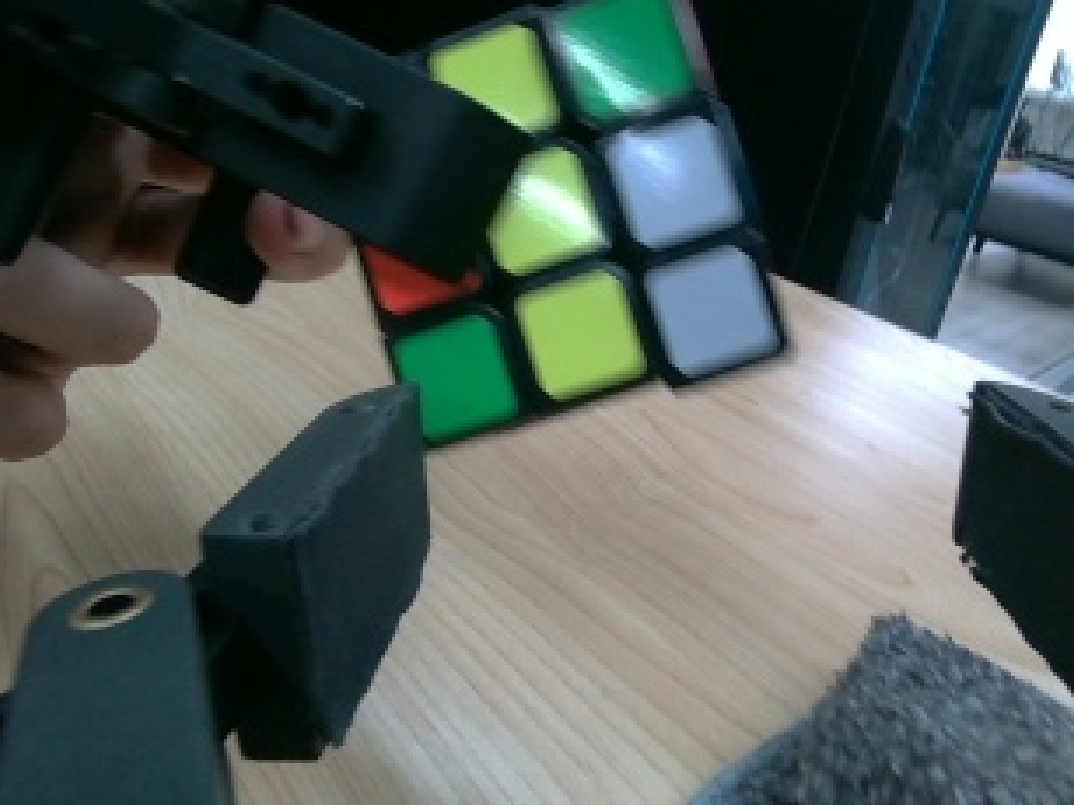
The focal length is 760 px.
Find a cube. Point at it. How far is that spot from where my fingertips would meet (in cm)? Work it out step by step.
Where the fingertips would meet: pixel (691, 429), depth ≈ 11.2 cm
Cube: pixel (585, 281), depth ≈ 8.9 cm
Ahead = object depth - fingertip depth = 8.9 - 11.2 = -2.3 cm
Right of the fingertips ≈ -1.4 cm
Down from the fingertips ≈ -1.9 cm
Straight-line distance = √(ahead² + right² + down²) = √((-2.3)² + (-1.4)² + (-1.9)²) = 3.3 cm
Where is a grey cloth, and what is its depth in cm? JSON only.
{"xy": [925, 715], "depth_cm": 16.0}
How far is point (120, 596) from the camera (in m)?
0.071
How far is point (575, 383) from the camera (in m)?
0.091
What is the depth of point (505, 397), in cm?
9.2
